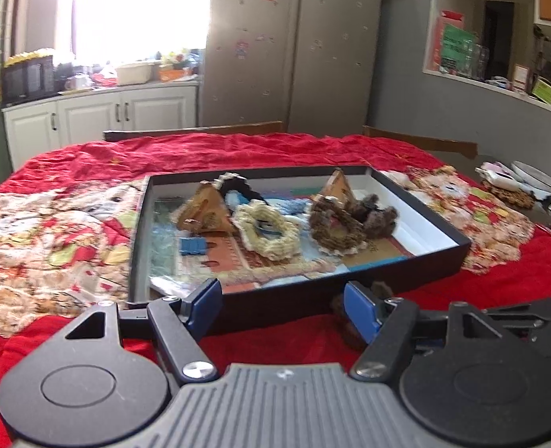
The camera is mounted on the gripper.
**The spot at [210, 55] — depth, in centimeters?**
118.9 centimeters

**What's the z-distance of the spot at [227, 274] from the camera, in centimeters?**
25.7 centimeters

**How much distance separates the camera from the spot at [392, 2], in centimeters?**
122.0 centimeters

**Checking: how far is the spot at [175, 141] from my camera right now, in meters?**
0.568 meters

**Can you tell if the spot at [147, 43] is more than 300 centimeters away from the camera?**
No

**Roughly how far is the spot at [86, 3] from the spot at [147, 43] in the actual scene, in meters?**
0.650 meters

